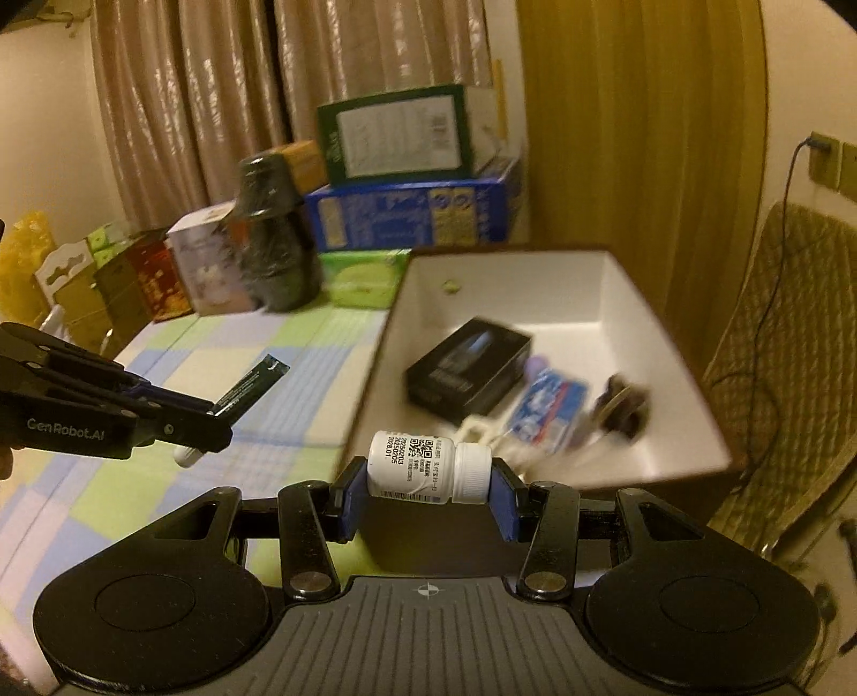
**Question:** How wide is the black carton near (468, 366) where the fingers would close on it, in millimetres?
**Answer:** 93 millimetres

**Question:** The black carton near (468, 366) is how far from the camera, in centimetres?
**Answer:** 40.0 centimetres

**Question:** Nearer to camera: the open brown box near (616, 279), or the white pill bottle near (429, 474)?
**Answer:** The white pill bottle

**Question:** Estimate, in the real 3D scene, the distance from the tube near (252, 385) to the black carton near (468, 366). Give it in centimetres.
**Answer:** 23.5 centimetres

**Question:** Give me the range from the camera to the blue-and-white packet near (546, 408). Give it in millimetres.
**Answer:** 345 millimetres

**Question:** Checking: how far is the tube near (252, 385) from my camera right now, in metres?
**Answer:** 0.211 metres

